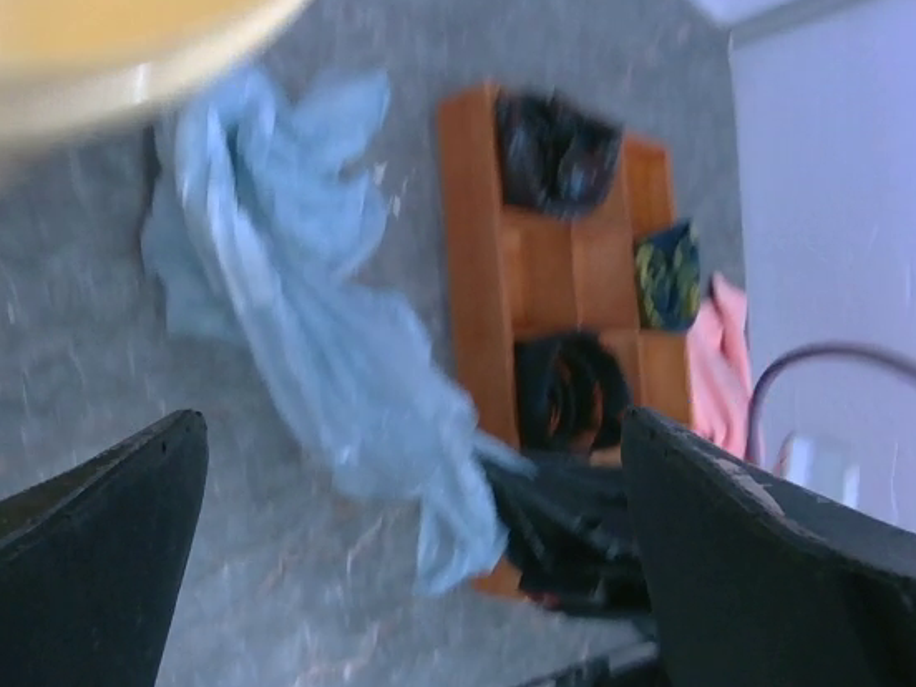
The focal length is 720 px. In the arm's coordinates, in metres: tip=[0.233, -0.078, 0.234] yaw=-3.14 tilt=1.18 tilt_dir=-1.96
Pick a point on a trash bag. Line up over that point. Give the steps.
Trash bag: pixel (556, 145)
Spot straight below the gripper: (52, 424)
Error right in the picture ≈ 0.319 m
Error up in the picture ≈ 0.203 m
Picture right, in the arm's axes = (cos(yaw), sin(yaw)) = (cos(-3.14), sin(-3.14)) = (-1.000, -0.002)
Picture up, in the arm's axes = (-sin(yaw), cos(yaw)) = (0.002, -1.000)
Move = error right · picture right + error up · picture up = 0.319 · (-1.000, -0.002) + 0.203 · (0.002, -1.000) = (-0.319, -0.204) m
Goal = tip + move = (0.233, -0.078) + (-0.319, -0.204) = (-0.086, -0.282) m
Distance to move = √((-0.319)² + (-0.204)²) = 0.379 m
Lined up to begin with (within 0.02 m)? 0.379 ≥ 0.02, so no
